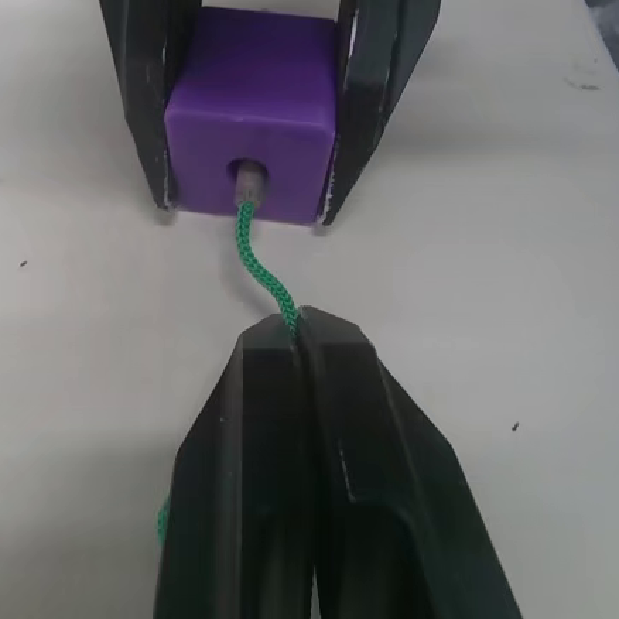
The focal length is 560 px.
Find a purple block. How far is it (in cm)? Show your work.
Position in the image: (253, 95)
Edge pixels: (168, 105), (333, 124)
Span in the image = √((333 - 168)² + (124 - 105)²) = 166 px
Physical span ≈ 2.8 cm
Distance from the camera = focal length · physical span / span in the image = 560 · 2.8 / 166 = 9.4 cm
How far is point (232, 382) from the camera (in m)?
0.073
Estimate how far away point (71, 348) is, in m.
0.100
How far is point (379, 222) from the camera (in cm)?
11.3
